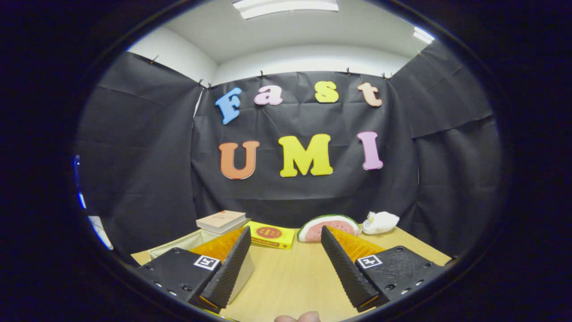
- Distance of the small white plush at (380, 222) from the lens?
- 56.0 cm
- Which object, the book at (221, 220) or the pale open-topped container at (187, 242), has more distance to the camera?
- the book
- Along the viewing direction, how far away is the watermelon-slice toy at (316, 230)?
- 60.7 cm
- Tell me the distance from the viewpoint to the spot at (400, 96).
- 84.9 cm
